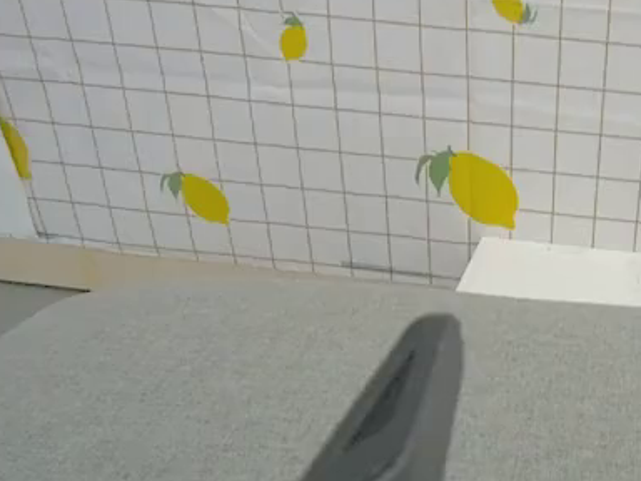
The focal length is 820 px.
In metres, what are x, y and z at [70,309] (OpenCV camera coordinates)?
(-0.131, 0.039, 0.509)

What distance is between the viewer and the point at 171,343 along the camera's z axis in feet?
1.469

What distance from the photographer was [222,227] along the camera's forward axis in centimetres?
109.0

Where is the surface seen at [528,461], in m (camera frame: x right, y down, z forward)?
(0.079, 0.088, 0.314)

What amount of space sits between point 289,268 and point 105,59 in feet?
1.007

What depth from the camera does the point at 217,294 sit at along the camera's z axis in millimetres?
495

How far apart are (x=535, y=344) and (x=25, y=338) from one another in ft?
0.871

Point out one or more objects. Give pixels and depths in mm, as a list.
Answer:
- lemon-print wall panel (560, 45): 830 mm

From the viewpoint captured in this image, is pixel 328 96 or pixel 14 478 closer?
pixel 14 478

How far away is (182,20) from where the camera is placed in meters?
0.975

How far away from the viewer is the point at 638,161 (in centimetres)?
85.1

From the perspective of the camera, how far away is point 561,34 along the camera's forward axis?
32.46 inches

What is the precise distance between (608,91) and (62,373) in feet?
2.006

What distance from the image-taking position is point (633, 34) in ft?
2.611

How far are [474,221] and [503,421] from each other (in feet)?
2.093

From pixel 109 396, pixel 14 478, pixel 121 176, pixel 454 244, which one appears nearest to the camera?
pixel 14 478

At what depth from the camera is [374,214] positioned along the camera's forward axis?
100.5 centimetres

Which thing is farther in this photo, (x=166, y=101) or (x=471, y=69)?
(x=166, y=101)
